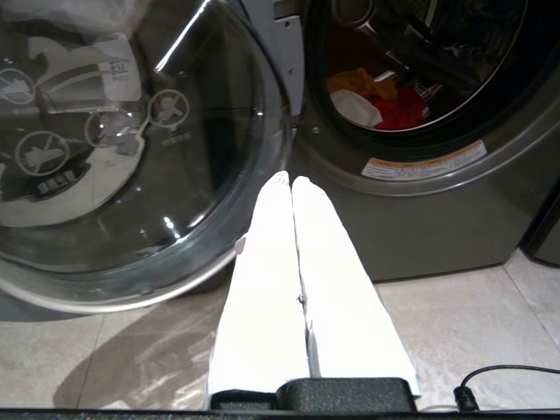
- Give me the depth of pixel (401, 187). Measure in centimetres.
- around 76.2 centimetres
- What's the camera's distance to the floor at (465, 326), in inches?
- around 34.0 inches
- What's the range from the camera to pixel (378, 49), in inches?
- around 44.2 inches
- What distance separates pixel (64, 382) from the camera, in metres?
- around 0.763 metres
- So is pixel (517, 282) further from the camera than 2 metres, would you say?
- no
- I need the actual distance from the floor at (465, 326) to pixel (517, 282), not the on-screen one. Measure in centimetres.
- around 20.6 centimetres
